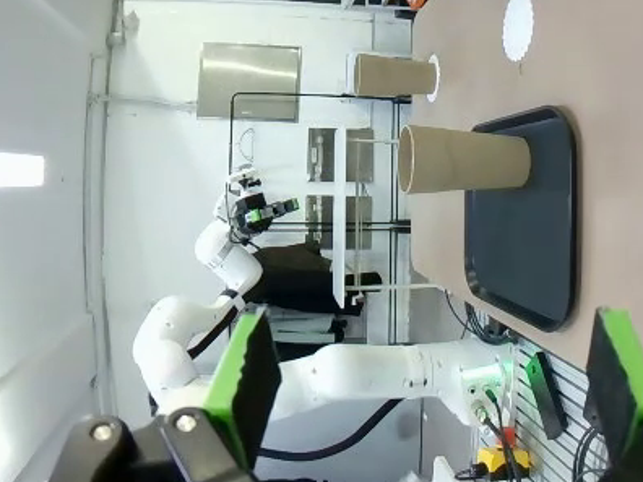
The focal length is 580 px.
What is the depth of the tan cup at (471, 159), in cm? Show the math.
Physical span: about 16.9 cm
Opposite edges: (398, 159), (530, 159)
Span in the image = 530 - 398 = 132 px
Distance from the camera = focal length * physical span / span in the image = 580 * 16.9 / 132 = 74.3 cm
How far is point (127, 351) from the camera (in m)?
4.253
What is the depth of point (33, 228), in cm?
294.1
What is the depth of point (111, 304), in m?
4.238
